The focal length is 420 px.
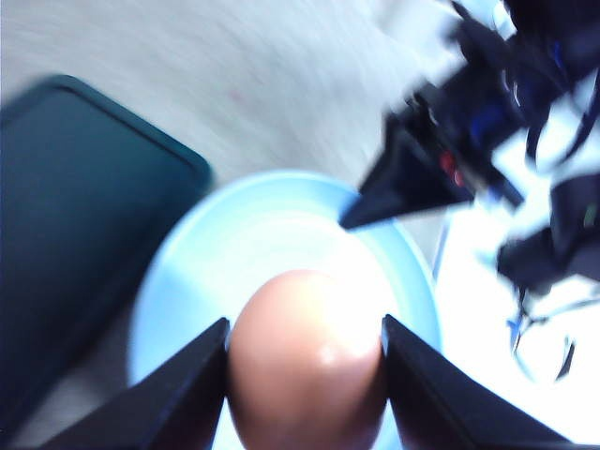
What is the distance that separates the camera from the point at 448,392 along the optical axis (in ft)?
0.27

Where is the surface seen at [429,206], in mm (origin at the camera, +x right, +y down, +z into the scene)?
(75, -11, 272)

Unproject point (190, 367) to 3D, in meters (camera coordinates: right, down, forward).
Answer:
(-0.026, 0.031, 0.093)

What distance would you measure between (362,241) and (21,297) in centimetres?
24.3

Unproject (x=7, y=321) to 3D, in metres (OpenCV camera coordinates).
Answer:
(-0.188, 0.060, 0.264)

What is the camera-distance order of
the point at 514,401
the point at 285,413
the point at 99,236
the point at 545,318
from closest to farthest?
1. the point at 285,413
2. the point at 99,236
3. the point at 514,401
4. the point at 545,318

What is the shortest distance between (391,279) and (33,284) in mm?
256

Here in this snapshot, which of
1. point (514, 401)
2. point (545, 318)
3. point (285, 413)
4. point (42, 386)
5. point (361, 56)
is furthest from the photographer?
point (361, 56)

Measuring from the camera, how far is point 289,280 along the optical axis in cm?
11.0

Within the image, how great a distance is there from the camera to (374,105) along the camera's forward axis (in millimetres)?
509

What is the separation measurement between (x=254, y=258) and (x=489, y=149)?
178 mm

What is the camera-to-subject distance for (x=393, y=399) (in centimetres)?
10.7

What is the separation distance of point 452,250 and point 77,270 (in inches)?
13.38

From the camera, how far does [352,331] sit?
10.0cm

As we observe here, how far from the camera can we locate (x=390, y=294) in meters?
0.34

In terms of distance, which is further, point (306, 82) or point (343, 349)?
point (306, 82)

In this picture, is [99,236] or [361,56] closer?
[99,236]

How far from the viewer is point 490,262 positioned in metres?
0.45

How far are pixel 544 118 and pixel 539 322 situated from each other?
260 mm

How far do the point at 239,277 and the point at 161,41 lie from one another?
0.27 m

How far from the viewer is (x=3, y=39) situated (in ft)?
1.19

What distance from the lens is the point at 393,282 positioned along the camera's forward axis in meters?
0.35

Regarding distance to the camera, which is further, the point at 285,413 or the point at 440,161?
the point at 440,161
